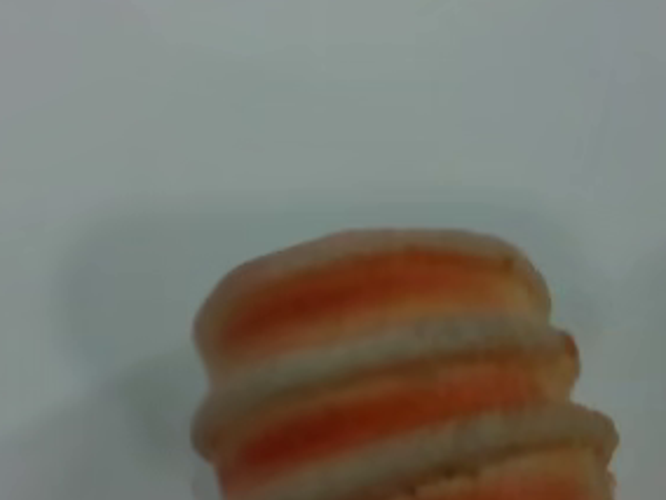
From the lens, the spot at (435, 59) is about twenty-nine centimetres away.
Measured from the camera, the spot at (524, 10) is twenty-nine centimetres away.
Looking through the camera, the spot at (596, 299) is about twenty-seven centimetres away.
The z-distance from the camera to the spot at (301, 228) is twenty-eight centimetres.
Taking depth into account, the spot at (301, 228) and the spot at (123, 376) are five centimetres apart.
